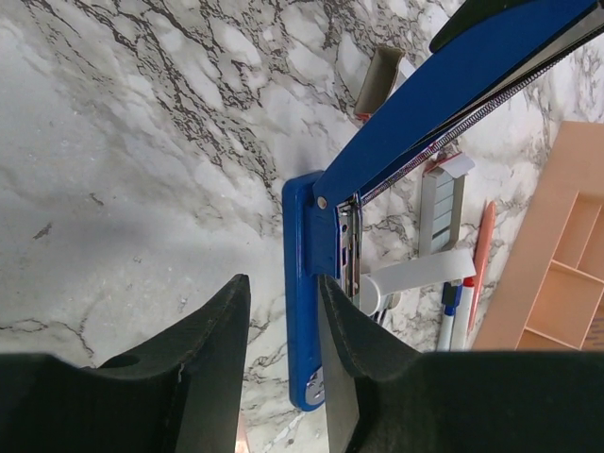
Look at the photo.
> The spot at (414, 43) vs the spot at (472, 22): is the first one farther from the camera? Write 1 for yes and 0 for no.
1
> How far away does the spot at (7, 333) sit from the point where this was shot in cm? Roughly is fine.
Somewhere near 13 cm.
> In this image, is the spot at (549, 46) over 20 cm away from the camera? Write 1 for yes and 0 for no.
0
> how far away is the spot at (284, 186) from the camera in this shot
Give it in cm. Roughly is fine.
Around 20 cm.
